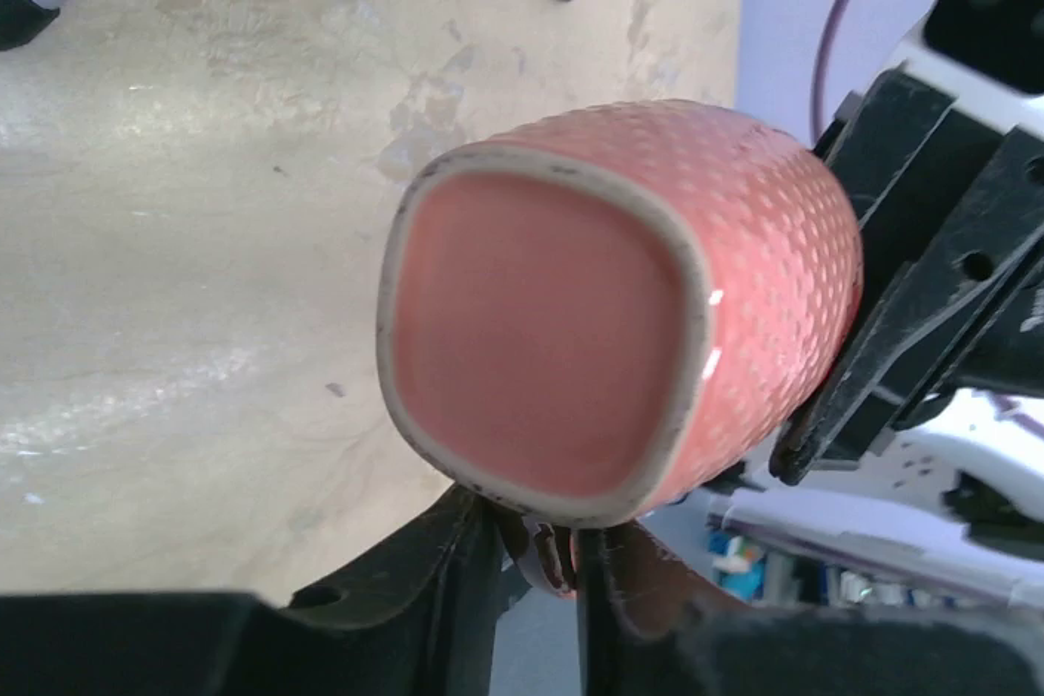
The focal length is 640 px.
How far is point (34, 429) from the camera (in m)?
0.251
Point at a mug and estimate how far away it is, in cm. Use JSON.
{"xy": [620, 285], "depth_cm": 8.3}
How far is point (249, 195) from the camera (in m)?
0.311
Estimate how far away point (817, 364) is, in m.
0.123
